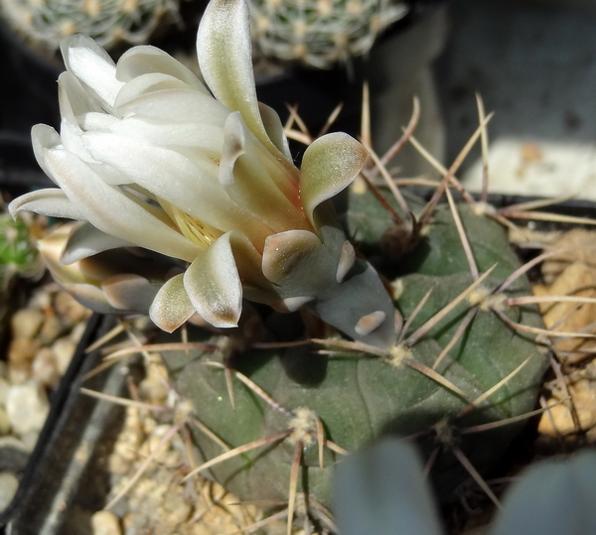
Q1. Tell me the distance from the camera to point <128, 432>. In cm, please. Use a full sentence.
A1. The distance between the camera and point <128, 432> comes out to 21.7 centimetres.

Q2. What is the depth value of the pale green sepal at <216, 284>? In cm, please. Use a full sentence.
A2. Looking through the camera, the pale green sepal at <216, 284> is about 11.4 centimetres away.

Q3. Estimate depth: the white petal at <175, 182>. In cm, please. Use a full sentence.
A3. The depth of the white petal at <175, 182> is 11.5 centimetres.

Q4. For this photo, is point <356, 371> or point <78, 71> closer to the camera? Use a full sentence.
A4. Comparing point <356, 371> and point <78, 71>, the smaller distance from the camera belongs to point <78, 71>.

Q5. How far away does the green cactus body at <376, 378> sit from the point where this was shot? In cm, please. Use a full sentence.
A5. The camera sees the green cactus body at <376, 378> at a depth of 14.7 centimetres.

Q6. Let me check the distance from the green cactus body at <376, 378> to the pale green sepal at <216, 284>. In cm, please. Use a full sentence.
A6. The 3D distance between the green cactus body at <376, 378> and the pale green sepal at <216, 284> comes to 4.2 centimetres.

